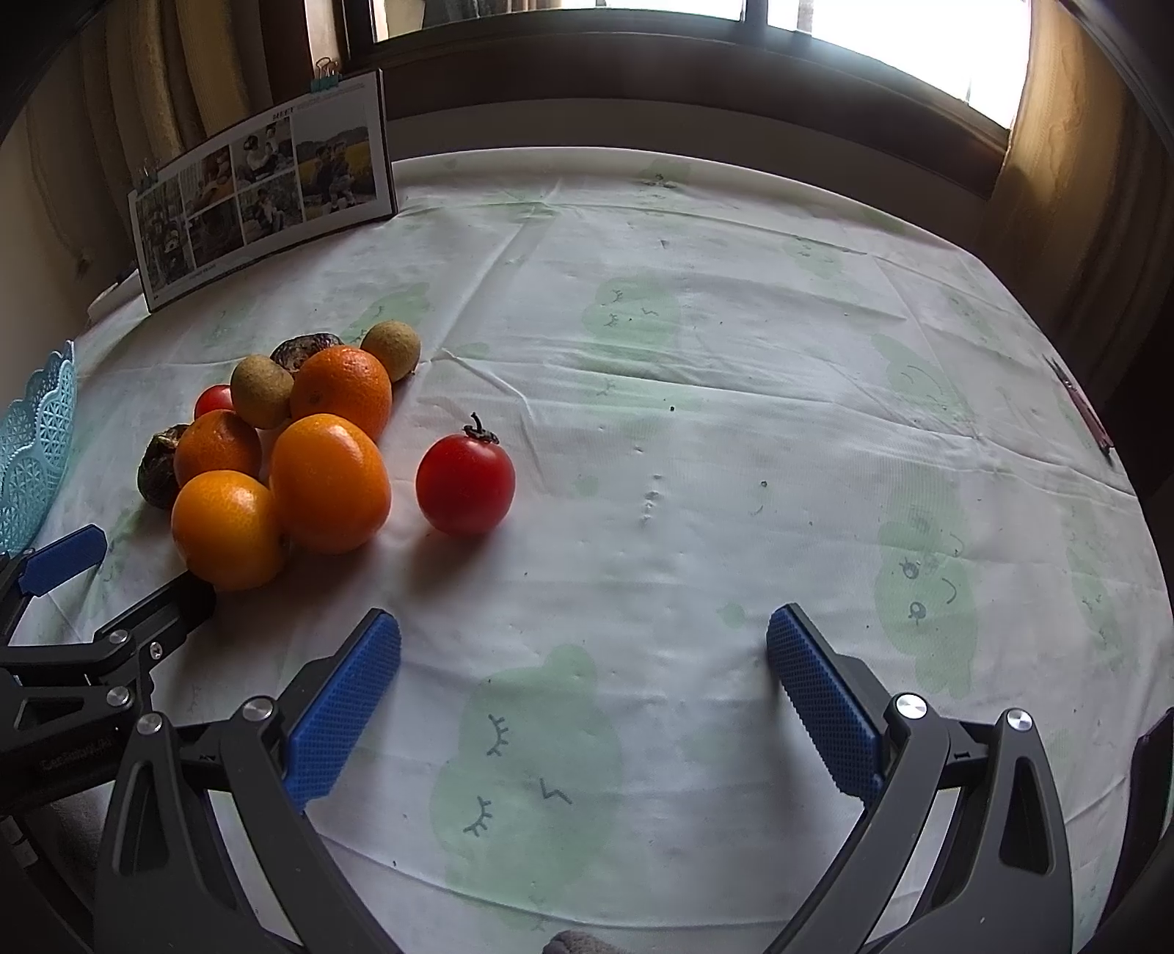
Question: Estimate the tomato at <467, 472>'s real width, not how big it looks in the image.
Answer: 0.029 meters

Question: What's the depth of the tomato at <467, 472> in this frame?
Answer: 0.119 meters

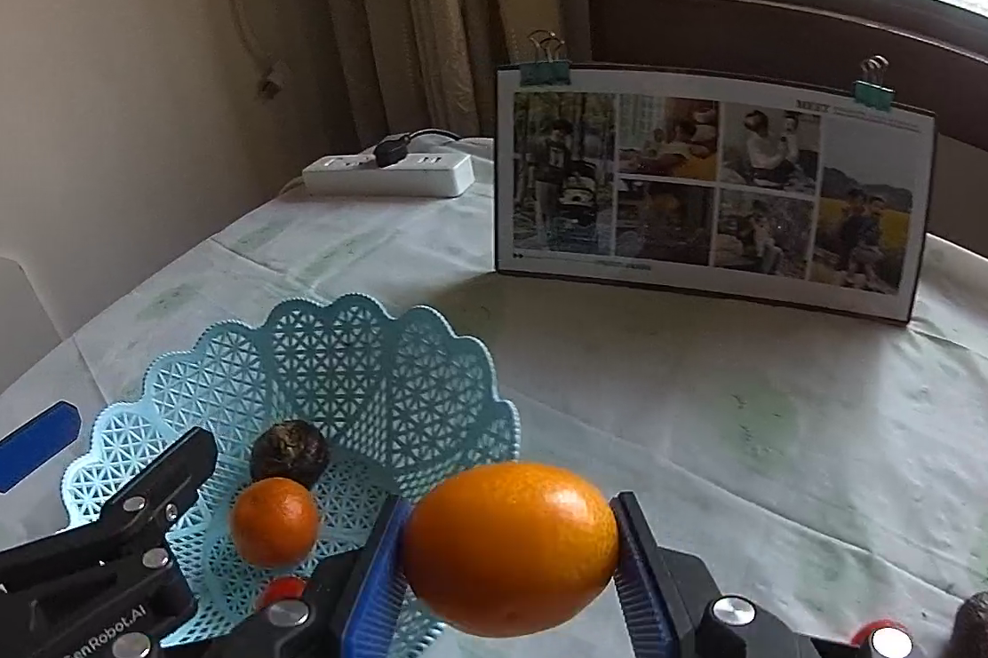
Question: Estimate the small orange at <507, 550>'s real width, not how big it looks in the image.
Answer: 0.043 meters

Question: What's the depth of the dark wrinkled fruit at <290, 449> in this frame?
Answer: 0.237 meters

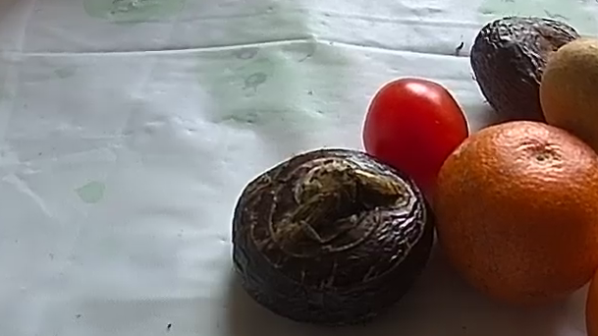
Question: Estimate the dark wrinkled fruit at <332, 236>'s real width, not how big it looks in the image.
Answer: 0.040 meters

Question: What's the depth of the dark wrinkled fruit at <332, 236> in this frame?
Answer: 0.115 meters

